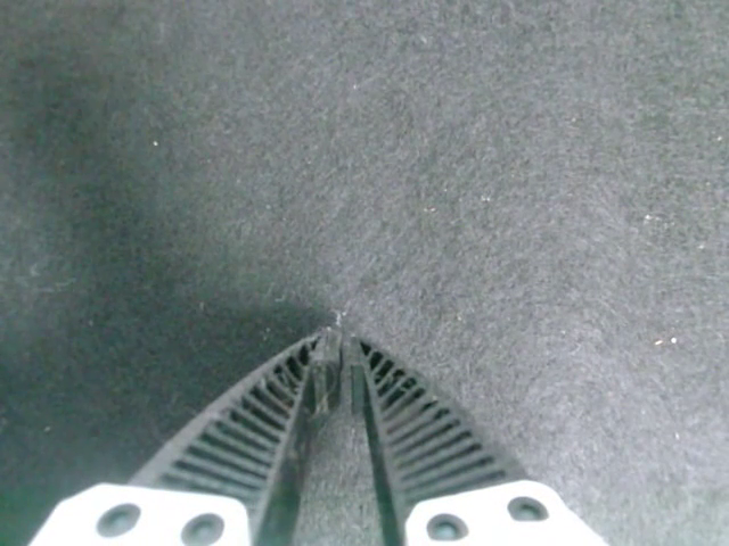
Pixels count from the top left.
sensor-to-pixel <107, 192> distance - 14.3 centimeters
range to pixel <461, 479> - 8.3 centimeters
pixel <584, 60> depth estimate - 14.6 centimeters
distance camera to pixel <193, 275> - 14.1 centimeters
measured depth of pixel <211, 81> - 14.6 centimeters
